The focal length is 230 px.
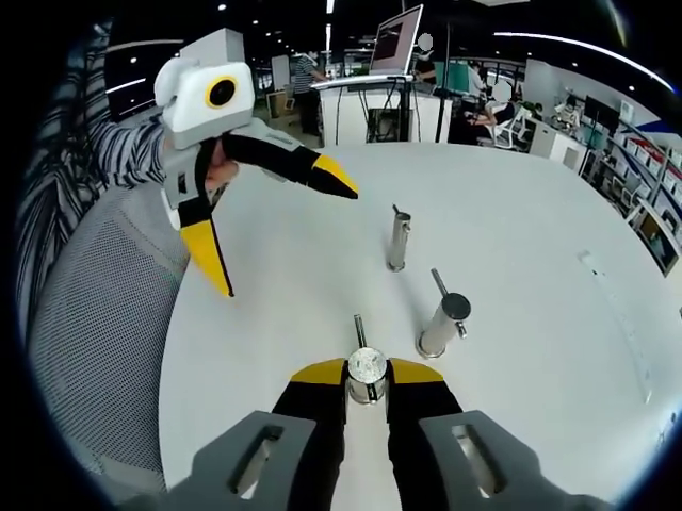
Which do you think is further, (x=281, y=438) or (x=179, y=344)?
(x=179, y=344)

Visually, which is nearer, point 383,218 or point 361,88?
point 383,218

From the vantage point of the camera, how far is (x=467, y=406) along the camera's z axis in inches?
5.14

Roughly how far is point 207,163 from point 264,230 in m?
0.148

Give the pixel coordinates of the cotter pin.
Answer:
(359, 328)

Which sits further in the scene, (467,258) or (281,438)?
(467,258)

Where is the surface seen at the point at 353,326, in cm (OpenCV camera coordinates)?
(-0.1, 5.5, 18.5)

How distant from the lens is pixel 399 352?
16.7 cm

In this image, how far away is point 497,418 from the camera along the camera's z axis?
118 mm

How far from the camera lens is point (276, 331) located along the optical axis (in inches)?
7.18

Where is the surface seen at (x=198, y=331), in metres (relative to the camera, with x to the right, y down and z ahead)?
(-0.156, 0.071, 0.178)

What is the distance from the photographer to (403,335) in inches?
6.99

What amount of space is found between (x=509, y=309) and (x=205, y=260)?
0.880 feet

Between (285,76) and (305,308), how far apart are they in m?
4.800

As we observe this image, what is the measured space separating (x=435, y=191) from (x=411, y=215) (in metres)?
0.088

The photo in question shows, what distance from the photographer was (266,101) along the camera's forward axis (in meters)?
3.483

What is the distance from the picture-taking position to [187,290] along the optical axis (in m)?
0.213

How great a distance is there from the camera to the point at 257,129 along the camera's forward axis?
0.543ft
